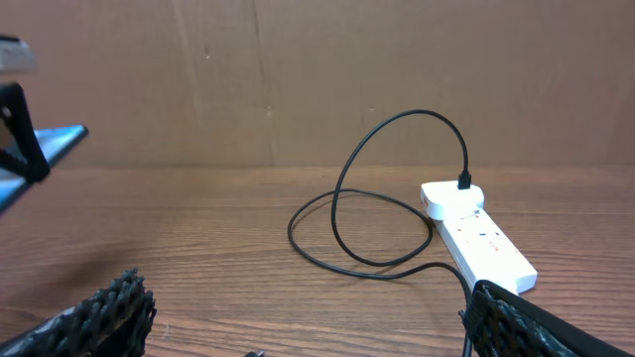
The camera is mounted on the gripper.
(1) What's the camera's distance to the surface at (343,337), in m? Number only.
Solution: 0.289
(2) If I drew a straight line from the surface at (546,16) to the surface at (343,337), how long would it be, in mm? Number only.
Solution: 538
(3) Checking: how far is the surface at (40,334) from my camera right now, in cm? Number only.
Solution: 6.1
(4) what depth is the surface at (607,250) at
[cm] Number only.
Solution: 36.4
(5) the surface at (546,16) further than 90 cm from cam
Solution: no
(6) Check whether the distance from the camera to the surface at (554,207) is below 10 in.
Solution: no
